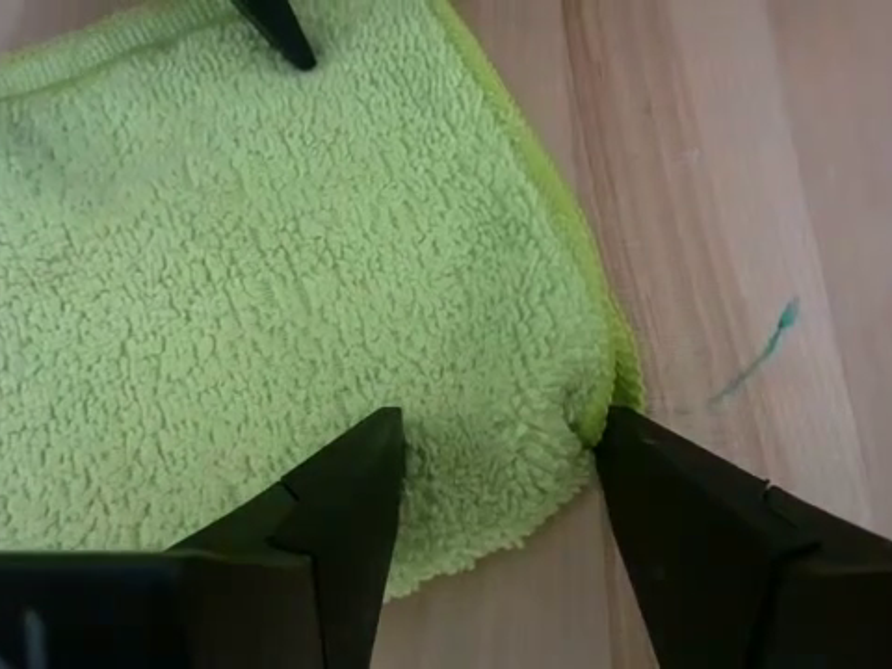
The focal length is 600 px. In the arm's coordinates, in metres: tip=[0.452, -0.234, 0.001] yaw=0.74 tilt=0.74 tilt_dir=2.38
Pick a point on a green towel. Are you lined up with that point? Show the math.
Green towel: at (199, 249)
Spot straight below the gripper: (501, 445)
Error right in the picture ~ -0.065 m
Error up in the picture ~ 0.044 m
Picture right, in the arm's axes = (cos(yaw), sin(yaw)) = (cos(0.74), sin(0.74)) = (0.738, 0.674)
Picture up, in the arm's axes = (-sin(yaw), cos(yaw)) = (-0.674, 0.738)
Move = error right * picture right + error up * picture up = -0.065 * (0.738, 0.674) + 0.044 * (-0.674, 0.738) = (-0.078, -0.011) m
New position = tip + move = (0.452, -0.234) + (-0.078, -0.011) = (0.374, -0.245) m
Length of the move = sqrt((-0.078)**2 + (-0.011)**2) = 0.079 m
Lined up (within 0.02 m)? 0.079 >= 0.02, so no
